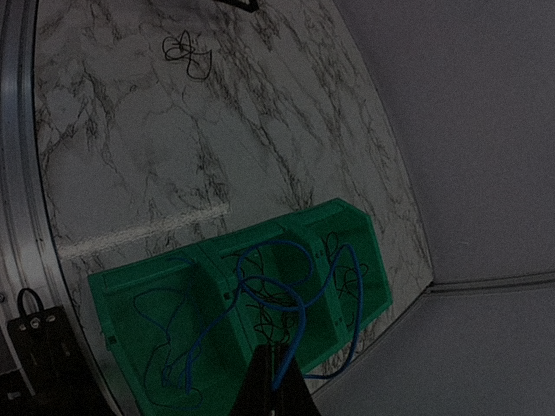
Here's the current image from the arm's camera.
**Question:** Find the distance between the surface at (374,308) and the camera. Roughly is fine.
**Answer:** 390 mm

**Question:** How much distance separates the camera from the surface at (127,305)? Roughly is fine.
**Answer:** 281 mm

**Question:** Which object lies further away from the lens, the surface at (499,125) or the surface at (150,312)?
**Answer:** the surface at (499,125)

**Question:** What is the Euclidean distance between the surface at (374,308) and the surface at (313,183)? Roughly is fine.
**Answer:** 216 mm

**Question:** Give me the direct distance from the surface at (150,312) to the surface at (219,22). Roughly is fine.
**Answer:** 452 mm

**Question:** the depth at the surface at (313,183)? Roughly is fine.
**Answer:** 475 mm

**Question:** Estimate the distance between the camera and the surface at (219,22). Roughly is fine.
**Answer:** 438 mm

